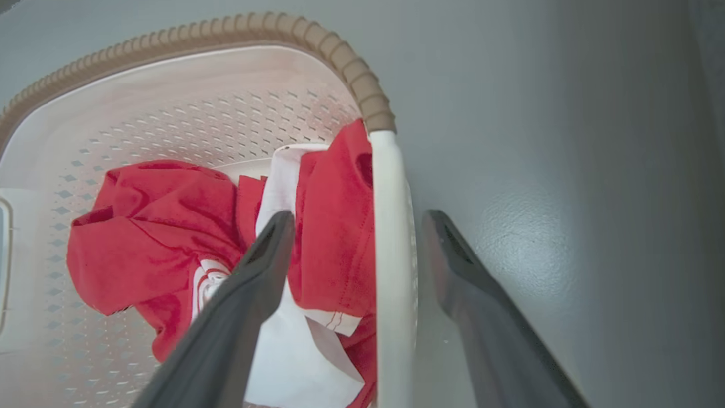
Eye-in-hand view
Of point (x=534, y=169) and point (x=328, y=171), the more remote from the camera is point (x=534, y=169).
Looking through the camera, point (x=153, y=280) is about 21.3 cm away.
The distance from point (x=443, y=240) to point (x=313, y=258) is 9.5 cm.
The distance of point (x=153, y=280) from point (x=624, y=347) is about 30.1 cm.
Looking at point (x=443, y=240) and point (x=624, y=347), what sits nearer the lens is point (x=443, y=240).
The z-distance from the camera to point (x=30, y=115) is 19.0 cm.
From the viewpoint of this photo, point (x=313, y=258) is 17.4 cm away.
